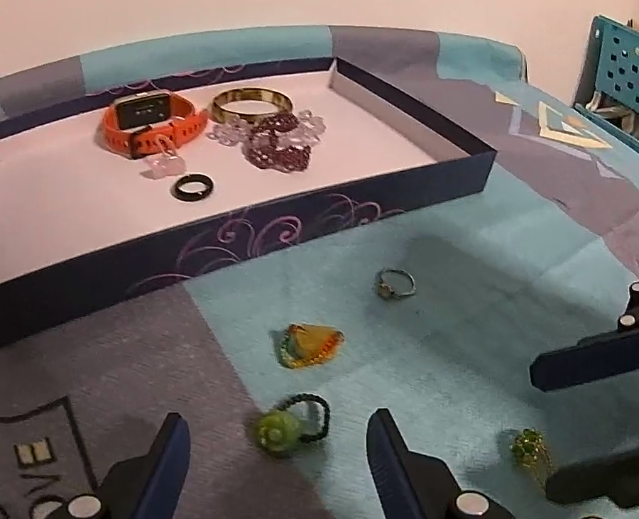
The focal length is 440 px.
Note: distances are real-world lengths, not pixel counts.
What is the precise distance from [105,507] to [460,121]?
1.289 ft

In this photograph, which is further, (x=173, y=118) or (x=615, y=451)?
(x=173, y=118)

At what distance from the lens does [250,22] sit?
39.1 centimetres

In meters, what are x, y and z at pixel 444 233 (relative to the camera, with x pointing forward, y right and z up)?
(0.239, 0.070, 0.015)

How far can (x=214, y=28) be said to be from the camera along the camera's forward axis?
14.83 inches

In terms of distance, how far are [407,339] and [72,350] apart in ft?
0.456

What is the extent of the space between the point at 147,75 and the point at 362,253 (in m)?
0.269

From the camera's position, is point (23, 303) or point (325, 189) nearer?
point (23, 303)

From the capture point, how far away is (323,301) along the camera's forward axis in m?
0.190

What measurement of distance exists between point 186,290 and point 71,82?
0.258m

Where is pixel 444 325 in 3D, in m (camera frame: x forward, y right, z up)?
(0.188, 0.056, -0.028)

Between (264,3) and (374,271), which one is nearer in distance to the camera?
(374,271)

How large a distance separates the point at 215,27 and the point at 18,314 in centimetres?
34.2

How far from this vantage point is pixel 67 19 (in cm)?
29.1

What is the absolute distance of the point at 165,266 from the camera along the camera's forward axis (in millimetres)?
175

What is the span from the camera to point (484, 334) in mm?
187

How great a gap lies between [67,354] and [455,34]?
598mm

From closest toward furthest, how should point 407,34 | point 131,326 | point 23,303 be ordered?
1. point 23,303
2. point 131,326
3. point 407,34

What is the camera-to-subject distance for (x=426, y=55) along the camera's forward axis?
0.510m

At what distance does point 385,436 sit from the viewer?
0.335 ft

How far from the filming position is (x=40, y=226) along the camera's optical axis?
0.202 meters

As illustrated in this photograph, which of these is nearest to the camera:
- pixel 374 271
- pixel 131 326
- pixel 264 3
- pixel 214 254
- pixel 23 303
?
pixel 23 303

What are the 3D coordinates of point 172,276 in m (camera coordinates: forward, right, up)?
(0.181, -0.063, -0.007)
